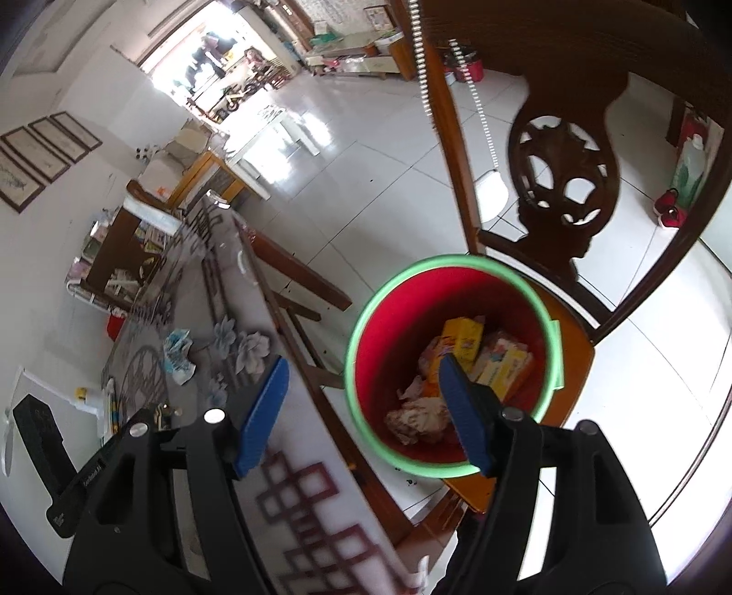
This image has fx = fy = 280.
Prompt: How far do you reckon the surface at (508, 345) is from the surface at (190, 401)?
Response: 1.5 feet

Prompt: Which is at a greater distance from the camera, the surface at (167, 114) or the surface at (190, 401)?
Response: The surface at (167, 114)

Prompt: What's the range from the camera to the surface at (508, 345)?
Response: 1.0 feet

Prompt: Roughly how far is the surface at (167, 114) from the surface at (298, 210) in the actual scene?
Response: 8.9 feet

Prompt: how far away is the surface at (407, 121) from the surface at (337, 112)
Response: 2.8 feet

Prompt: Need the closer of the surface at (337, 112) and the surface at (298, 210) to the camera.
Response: The surface at (298, 210)

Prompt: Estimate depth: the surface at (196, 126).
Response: 8.3 feet

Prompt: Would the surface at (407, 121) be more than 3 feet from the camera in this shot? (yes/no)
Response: Yes

